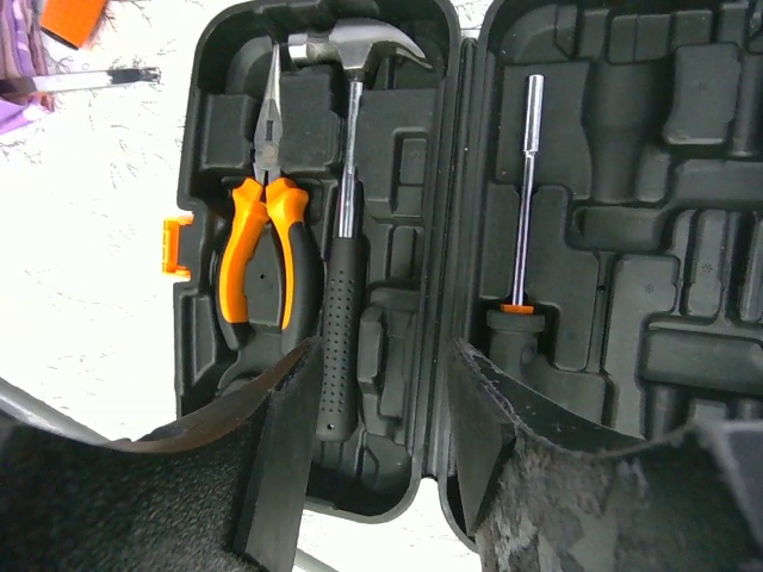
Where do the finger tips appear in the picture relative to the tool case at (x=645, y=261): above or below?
below
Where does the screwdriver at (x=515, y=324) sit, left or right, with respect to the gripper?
right
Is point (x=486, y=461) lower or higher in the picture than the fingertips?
lower
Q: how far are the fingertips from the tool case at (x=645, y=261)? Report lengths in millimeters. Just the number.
118
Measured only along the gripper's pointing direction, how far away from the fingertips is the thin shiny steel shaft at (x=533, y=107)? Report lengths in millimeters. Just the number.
109
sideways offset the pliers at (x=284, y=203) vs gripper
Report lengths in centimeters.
left: 5.1
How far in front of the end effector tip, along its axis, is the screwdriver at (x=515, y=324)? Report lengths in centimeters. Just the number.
3.5
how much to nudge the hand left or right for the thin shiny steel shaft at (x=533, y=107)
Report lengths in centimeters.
right: 6.4
